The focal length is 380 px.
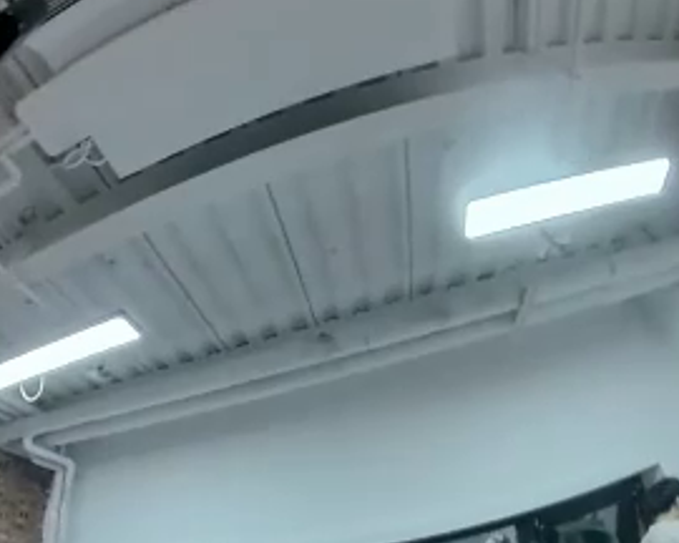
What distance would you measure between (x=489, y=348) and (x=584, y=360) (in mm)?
682

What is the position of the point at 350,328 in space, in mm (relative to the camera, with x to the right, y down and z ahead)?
(68, 311, 2135)

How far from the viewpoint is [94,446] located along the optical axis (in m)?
2.439

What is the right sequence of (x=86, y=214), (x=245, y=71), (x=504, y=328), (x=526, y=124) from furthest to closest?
(x=504, y=328)
(x=526, y=124)
(x=86, y=214)
(x=245, y=71)

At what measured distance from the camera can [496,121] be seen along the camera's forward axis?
1.908 m

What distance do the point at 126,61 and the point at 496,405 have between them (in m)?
2.637

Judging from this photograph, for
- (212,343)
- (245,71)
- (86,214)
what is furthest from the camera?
(212,343)

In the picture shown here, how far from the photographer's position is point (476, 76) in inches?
60.57

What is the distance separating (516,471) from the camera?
2.110 meters

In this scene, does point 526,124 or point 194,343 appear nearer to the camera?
point 526,124

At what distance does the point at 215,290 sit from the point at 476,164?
1.620m

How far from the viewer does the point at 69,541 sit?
1.894 m

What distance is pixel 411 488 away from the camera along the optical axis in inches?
82.89

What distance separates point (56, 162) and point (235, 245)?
0.995 metres

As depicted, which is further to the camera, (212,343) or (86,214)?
(212,343)

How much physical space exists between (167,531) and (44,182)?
2.317m

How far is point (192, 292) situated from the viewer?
7.187 ft

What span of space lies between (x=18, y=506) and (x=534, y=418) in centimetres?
377.9

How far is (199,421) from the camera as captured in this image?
2524mm

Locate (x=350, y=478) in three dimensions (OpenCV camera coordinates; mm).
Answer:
(122, 1276, 2175)

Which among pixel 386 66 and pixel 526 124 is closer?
pixel 386 66

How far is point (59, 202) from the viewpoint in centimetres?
149.9

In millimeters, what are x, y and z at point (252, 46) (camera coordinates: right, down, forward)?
(-238, -726, 1152)
